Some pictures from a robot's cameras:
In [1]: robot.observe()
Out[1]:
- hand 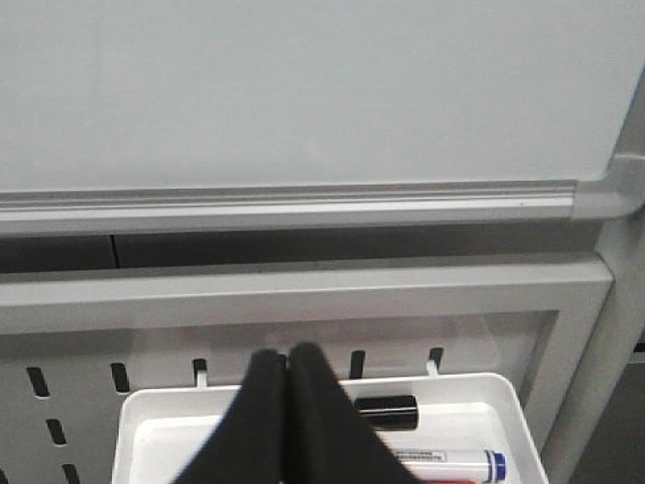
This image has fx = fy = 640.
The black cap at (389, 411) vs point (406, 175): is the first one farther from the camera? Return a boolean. True
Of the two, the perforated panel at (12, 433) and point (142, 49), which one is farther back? The perforated panel at (12, 433) is further.
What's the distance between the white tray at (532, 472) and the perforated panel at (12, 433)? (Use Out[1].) Roughly 26.4 centimeters in a straight line.
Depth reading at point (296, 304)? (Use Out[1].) That's 28.8 centimeters.
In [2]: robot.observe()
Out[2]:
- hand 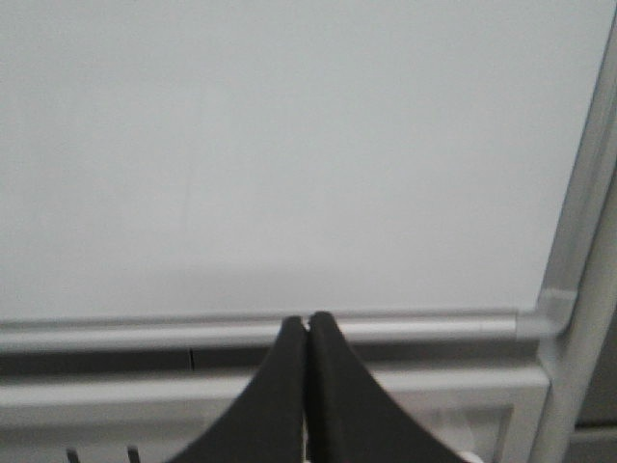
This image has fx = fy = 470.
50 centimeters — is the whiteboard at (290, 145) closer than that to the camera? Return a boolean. True
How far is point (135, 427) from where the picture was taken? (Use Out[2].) Its depth is about 31.2 centimeters.
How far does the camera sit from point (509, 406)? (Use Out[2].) It's 31.5 centimeters away.
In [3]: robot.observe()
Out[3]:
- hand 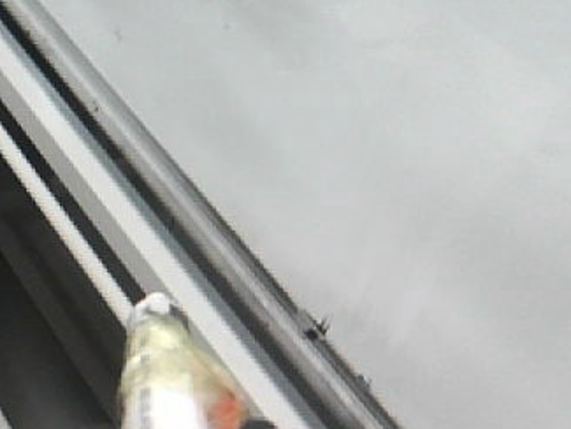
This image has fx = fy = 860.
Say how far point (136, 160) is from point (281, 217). About 9.0 centimeters, straight-line.
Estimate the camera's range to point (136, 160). Around 36.5 centimeters.
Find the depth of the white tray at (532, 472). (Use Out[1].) The depth is 31.3 centimeters.
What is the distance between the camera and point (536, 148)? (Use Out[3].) Depth: 22.2 centimeters.
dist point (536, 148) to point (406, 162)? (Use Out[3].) Around 4.2 centimeters, point to point.
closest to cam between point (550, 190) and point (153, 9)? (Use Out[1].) That would be point (153, 9).
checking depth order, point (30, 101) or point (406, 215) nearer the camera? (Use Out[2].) point (30, 101)
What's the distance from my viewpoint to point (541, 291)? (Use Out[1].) Its depth is about 30.1 centimeters.
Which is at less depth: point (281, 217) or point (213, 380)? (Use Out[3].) Point (213, 380) sits closer.
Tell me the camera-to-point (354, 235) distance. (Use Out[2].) Looks like 24.9 centimeters.
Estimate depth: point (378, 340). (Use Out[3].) Maybe 28.4 centimeters.
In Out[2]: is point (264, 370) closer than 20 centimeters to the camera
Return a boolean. True
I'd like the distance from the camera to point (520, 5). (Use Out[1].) The depth is 21.7 centimeters.
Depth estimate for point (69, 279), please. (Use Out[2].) 25.0 centimeters, roughly.
